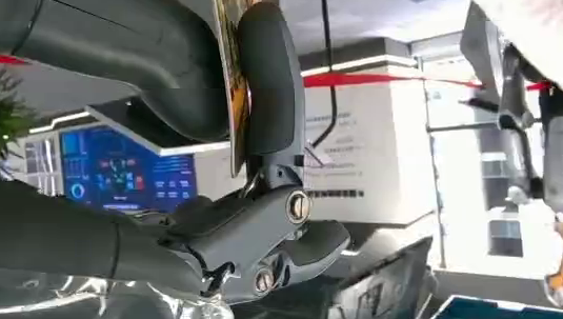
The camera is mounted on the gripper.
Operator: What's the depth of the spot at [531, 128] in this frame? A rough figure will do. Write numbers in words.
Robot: six feet
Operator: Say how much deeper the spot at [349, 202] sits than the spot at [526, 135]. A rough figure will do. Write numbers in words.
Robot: thirteen feet
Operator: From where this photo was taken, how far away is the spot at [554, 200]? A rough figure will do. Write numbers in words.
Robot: five feet
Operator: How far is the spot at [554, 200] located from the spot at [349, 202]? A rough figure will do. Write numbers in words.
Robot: thirteen feet
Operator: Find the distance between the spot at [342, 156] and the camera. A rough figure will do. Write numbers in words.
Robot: nineteen feet
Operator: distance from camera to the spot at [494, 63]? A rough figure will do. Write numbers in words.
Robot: eleven feet
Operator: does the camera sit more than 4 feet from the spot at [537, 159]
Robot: yep
